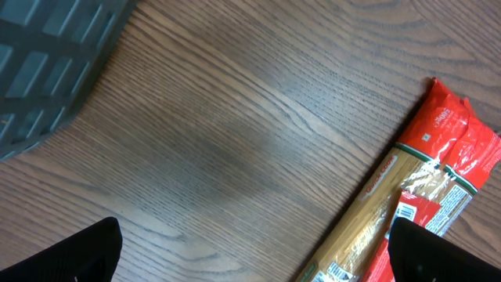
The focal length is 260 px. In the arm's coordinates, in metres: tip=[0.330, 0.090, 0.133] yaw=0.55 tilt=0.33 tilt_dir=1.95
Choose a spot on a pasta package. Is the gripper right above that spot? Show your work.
Pasta package: at (437, 164)
Where the gripper would land: (242, 157)
Error right in the image: about 0.161 m
Error up in the image: about 0.000 m
Image right, in the arm's axes = (cos(yaw), sin(yaw)) = (cos(0.55), sin(0.55)) = (0.853, 0.523)
Image up, in the arm's axes = (-sin(yaw), cos(yaw)) = (-0.523, 0.853)
Move = error right * image right + error up * image up = 0.161 * (0.853, 0.523) + 0.000 * (-0.523, 0.853) = (0.137, 0.084) m
New position = tip + move = (0.330, 0.090) + (0.137, 0.084) = (0.467, 0.174) m
Distance to move = sqrt(0.137^2 + 0.084^2) = 0.161 m
Lined up (within 0.02 m)? 0.161 >= 0.02, so no
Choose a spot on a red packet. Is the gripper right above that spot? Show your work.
Red packet: at (416, 208)
Where the gripper would land: (242, 157)
Error right in the image: about 0.142 m
Error up in the image: about -0.034 m
Image right, in the arm's axes = (cos(yaw), sin(yaw)) = (cos(0.55), sin(0.55)) = (0.853, 0.523)
Image up, in the arm's axes = (-sin(yaw), cos(yaw)) = (-0.523, 0.853)
Move = error right * image right + error up * image up = 0.142 * (0.853, 0.523) + (-0.034) * (-0.523, 0.853) = (0.139, 0.045) m
New position = tip + move = (0.330, 0.090) + (0.139, 0.045) = (0.469, 0.135) m
Distance to move = sqrt(0.139^2 + 0.045^2) = 0.146 m
Lined up (within 0.02 m)? 0.146 >= 0.02, so no
